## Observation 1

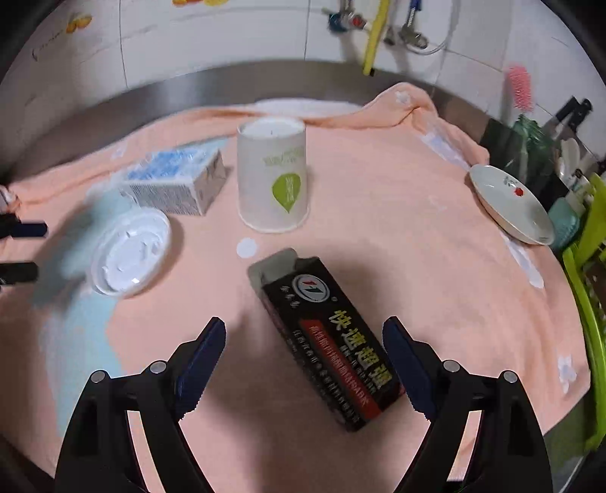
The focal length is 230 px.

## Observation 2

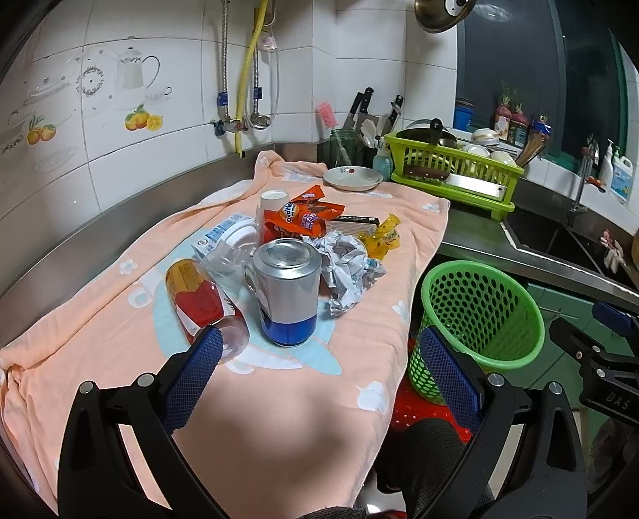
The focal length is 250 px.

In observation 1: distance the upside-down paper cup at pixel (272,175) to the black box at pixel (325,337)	5 in
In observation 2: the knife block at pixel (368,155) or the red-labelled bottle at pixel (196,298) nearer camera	the red-labelled bottle
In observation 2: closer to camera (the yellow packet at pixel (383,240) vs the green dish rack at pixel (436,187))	the yellow packet
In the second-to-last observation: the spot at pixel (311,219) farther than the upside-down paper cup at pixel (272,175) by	2 in
